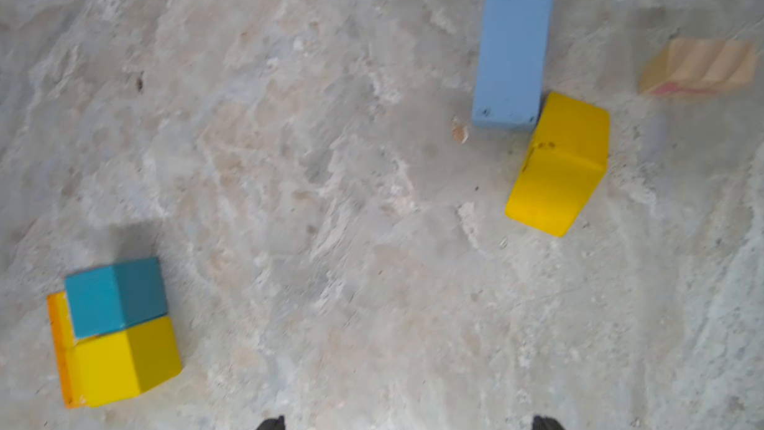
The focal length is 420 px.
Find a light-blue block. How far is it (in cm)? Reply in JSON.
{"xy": [508, 96], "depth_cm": 18.5}
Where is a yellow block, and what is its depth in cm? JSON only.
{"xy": [566, 163], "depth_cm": 17.0}
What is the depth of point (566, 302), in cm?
19.6
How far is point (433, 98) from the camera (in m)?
0.206
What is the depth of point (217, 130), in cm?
22.5
